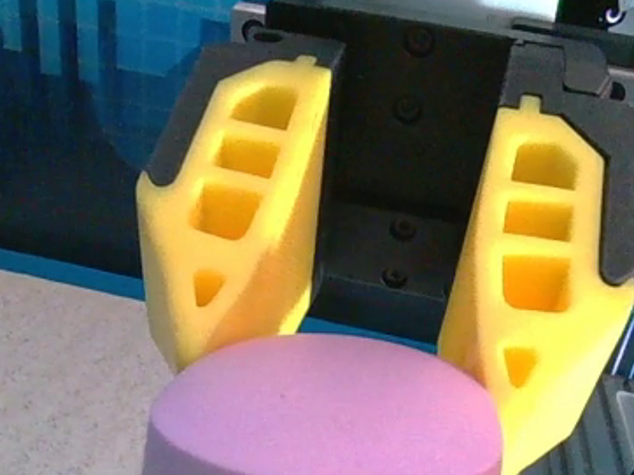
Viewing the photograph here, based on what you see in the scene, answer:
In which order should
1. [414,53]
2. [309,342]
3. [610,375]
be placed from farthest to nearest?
1. [610,375]
2. [414,53]
3. [309,342]

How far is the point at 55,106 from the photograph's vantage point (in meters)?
0.742

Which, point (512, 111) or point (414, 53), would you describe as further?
point (414, 53)

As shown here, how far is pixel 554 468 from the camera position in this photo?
0.586 meters

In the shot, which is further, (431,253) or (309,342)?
(431,253)

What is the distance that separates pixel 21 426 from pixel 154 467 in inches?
21.31

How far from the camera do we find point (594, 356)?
0.097 metres

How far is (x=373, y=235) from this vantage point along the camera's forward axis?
0.168 m

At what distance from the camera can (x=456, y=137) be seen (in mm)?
151

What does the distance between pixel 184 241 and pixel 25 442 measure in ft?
1.648

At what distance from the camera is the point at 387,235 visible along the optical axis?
0.547 feet

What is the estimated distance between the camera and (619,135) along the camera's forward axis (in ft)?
0.383

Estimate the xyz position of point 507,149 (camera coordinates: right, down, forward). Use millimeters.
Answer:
(32, -15, 115)

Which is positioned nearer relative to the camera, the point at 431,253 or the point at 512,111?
the point at 512,111

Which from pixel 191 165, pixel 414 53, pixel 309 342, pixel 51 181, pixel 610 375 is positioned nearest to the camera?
pixel 309 342

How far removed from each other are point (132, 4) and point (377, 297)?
15.17 inches

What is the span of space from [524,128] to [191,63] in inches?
24.16

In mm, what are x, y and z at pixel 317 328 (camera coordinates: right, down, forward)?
(1, 101, 748)

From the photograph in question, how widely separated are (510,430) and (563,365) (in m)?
0.012

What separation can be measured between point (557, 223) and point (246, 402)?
0.062 m

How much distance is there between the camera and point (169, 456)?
2.73 inches

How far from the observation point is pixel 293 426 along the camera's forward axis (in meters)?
0.072

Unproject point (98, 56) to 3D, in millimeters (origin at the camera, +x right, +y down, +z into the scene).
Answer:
(-222, -183, 708)
